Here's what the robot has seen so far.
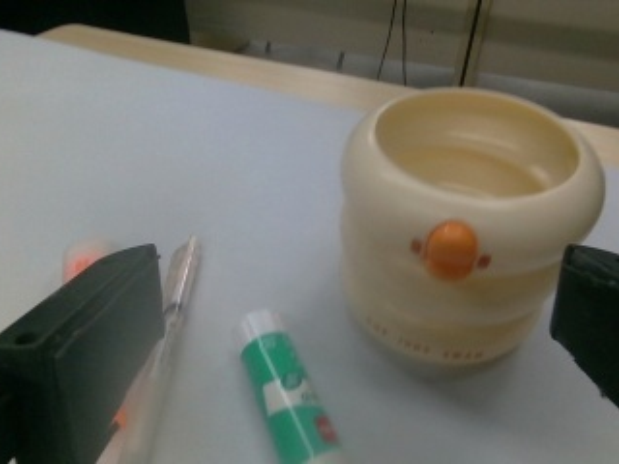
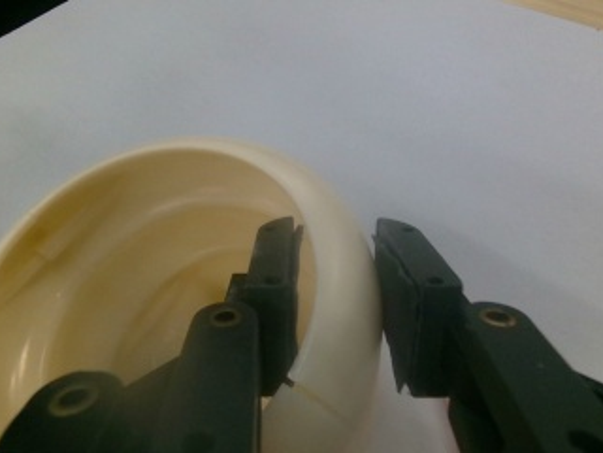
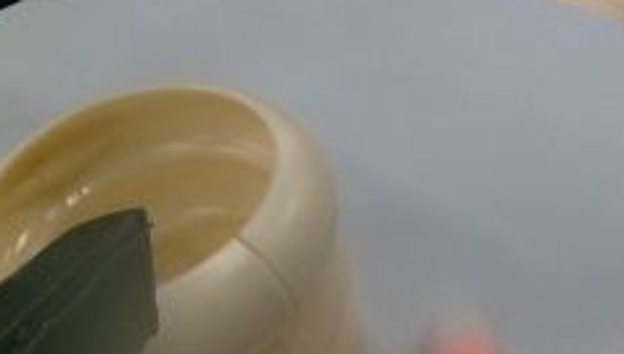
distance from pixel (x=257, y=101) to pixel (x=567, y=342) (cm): 14
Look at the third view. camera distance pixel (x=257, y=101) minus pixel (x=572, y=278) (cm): -5
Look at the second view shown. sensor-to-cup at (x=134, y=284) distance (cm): 14
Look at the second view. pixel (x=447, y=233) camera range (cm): 20
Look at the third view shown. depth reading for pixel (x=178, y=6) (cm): 44
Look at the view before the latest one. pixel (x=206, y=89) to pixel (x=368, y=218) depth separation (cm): 7
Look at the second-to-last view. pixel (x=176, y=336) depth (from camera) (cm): 17
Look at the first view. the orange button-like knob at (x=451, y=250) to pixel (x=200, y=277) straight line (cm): 16
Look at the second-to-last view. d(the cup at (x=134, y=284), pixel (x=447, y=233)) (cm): 14
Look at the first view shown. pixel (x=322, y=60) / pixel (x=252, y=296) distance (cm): 197
